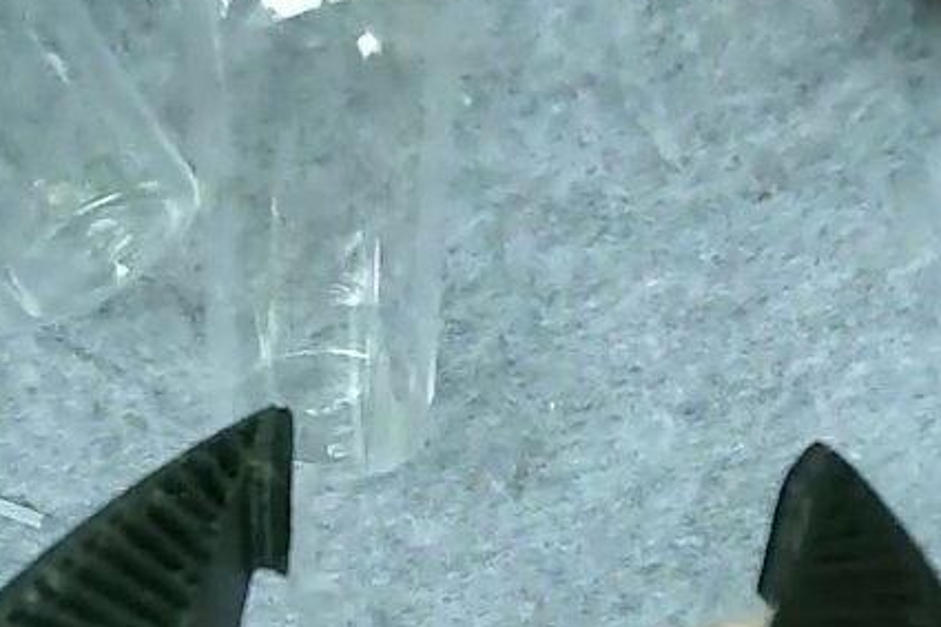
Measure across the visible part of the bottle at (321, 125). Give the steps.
Real span ≈ 4.7 cm
Edge pixels: (193, 127), (450, 123)
Span in the image = √((450 − 193)² + (127 − 123)²) = 257 px
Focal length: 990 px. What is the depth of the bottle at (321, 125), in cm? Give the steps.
Depth = focal length × real span ÷ span in the image = 990 × 4.7 ÷ 257 = 18.1 cm
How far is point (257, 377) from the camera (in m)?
0.209
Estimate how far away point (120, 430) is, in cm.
21.3
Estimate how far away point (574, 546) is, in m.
0.234
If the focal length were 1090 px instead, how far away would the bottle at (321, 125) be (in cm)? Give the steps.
Depth = focal length × real span ÷ span in the image = 1090 × 4.7 ÷ 257 = 19.9 cm
